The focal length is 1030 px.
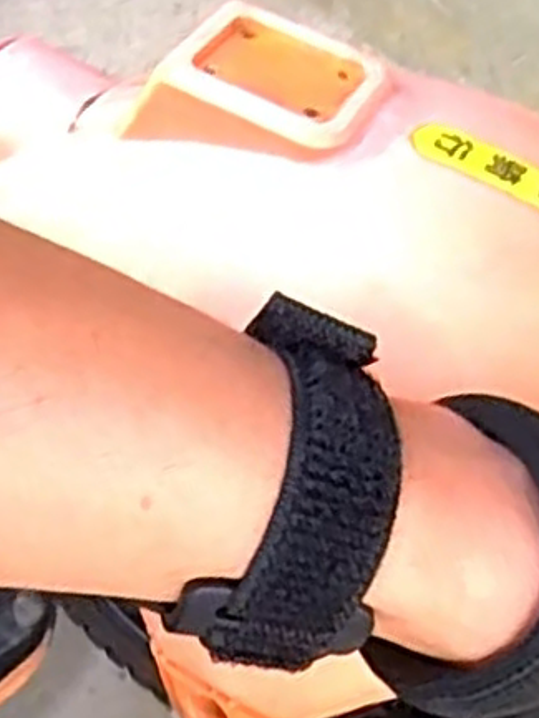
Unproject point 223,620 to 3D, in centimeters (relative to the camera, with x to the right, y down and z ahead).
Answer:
(-0.9, 4.8, 19.2)

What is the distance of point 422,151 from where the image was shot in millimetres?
311

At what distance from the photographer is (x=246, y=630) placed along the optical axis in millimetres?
192

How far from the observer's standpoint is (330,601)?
7.32 inches

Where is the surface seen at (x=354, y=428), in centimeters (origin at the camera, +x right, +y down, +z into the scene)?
(1.4, 1.2, 18.5)

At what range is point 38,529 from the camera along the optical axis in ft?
0.55

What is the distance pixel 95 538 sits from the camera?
17.0 cm

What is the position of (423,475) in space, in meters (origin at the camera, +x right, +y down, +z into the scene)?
(0.027, 0.020, 0.190)

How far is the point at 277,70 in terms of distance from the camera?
0.33 m

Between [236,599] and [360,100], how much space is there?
0.18 metres

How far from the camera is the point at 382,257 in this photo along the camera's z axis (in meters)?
0.29

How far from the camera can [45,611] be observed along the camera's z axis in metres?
0.60

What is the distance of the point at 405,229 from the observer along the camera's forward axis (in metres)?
0.30

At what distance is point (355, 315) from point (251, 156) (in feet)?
0.20
